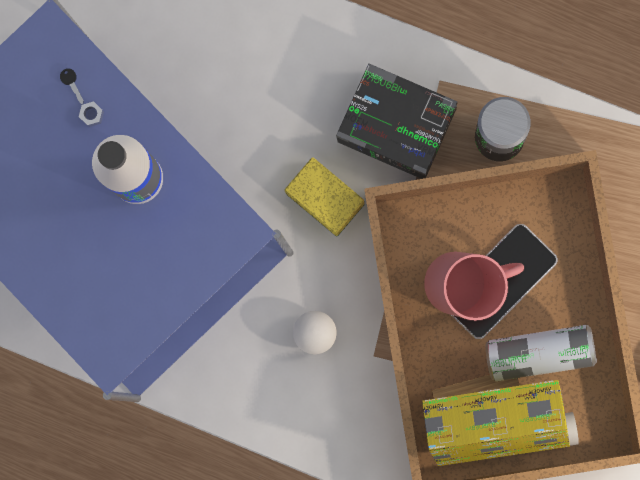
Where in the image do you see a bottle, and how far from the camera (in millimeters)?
(127,169), 2020 millimeters

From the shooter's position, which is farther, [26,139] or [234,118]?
[234,118]

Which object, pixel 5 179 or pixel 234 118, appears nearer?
pixel 5 179

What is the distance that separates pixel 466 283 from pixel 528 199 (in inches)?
5.54

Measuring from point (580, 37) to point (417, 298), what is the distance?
3.540 feet

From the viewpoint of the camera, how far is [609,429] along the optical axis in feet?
7.742

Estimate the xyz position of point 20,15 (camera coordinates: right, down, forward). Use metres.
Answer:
(-0.405, -0.303, 2.458)

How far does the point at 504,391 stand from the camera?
223.3 centimetres

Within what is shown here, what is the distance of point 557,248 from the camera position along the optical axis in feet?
7.830

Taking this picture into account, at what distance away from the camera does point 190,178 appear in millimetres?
2180

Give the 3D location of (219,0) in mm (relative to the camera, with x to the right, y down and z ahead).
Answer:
(-135, -322, 2447)

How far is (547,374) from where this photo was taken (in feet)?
7.778

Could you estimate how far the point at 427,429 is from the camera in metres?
2.235

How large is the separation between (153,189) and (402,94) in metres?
0.395

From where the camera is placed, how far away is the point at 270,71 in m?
2.434

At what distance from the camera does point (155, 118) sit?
7.183 feet

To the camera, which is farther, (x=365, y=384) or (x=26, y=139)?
(x=365, y=384)

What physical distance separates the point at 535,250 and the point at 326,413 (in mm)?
347

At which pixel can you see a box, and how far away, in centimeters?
[396, 121], 235.7 centimeters
